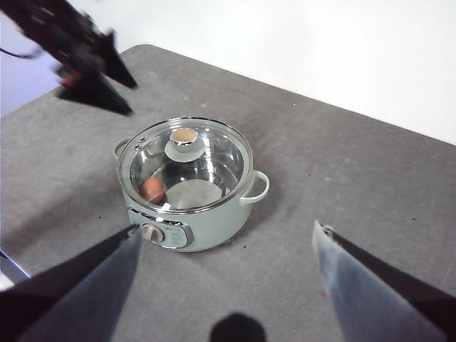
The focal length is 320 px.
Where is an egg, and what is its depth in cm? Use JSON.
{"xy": [152, 188], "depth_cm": 58.7}
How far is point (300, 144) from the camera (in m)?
0.796
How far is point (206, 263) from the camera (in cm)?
58.0
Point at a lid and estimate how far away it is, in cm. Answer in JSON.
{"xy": [168, 179], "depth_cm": 64.8}
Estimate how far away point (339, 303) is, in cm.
11.0
